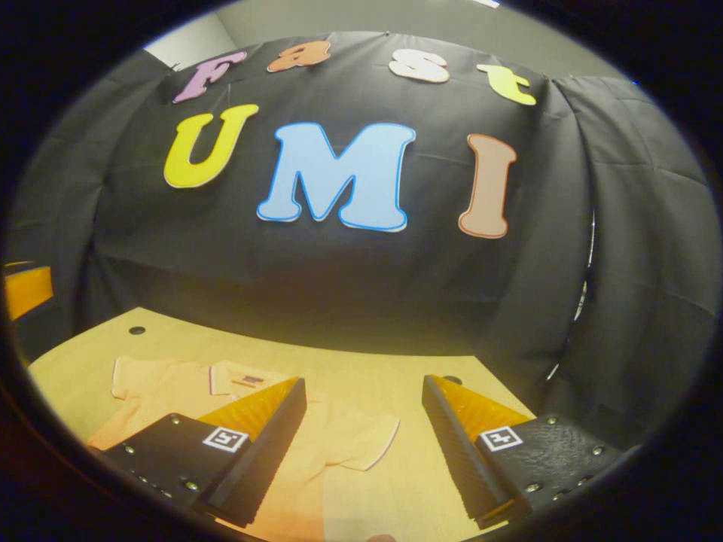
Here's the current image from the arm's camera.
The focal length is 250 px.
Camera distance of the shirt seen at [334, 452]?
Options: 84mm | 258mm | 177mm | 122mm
258mm

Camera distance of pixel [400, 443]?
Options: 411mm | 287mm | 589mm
287mm

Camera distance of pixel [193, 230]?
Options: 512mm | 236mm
512mm

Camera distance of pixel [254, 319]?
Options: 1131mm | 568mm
568mm

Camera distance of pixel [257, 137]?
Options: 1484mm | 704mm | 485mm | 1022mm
485mm

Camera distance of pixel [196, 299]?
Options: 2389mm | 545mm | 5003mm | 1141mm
545mm

